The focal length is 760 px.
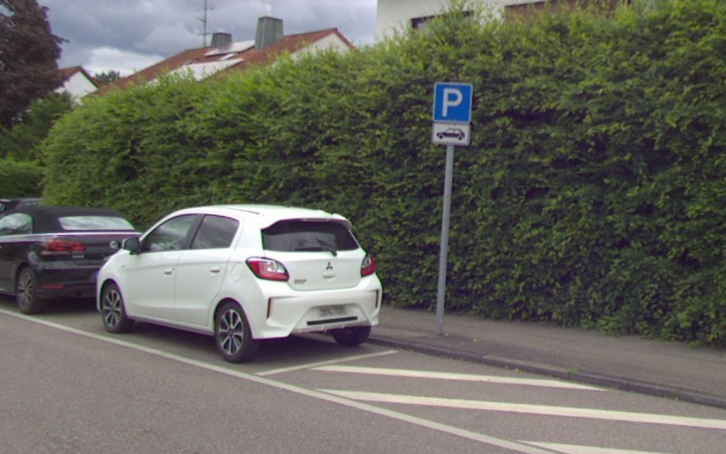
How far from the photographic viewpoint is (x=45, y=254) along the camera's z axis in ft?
34.7

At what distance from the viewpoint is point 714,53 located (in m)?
7.81

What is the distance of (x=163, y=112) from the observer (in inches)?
647

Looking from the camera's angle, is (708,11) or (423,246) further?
(423,246)

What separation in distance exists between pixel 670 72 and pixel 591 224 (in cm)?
196

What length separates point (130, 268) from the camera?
29.2ft

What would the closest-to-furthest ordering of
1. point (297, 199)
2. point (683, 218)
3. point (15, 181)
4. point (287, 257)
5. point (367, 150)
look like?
point (287, 257) → point (683, 218) → point (367, 150) → point (297, 199) → point (15, 181)

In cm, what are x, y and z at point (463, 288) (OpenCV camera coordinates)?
(139, 82, 1035)

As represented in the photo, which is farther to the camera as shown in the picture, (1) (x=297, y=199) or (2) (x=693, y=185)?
(1) (x=297, y=199)

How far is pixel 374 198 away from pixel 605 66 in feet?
12.3

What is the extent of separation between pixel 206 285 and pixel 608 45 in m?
5.27

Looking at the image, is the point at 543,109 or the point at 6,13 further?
the point at 6,13

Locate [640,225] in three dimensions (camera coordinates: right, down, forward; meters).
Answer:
(3.10, -0.01, 8.18)

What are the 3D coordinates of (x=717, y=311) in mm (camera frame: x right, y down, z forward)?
(3620, 846, 7434)

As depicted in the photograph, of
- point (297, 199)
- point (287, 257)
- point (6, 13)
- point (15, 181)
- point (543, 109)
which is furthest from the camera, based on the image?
point (6, 13)

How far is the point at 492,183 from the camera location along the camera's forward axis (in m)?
9.70

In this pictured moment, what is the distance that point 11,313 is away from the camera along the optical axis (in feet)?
38.0

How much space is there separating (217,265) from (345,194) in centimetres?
442

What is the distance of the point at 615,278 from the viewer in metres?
8.18

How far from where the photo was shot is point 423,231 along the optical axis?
10506 millimetres

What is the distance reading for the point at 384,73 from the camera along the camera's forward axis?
36.3ft

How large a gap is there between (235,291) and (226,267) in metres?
0.32

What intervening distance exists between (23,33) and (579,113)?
138 feet
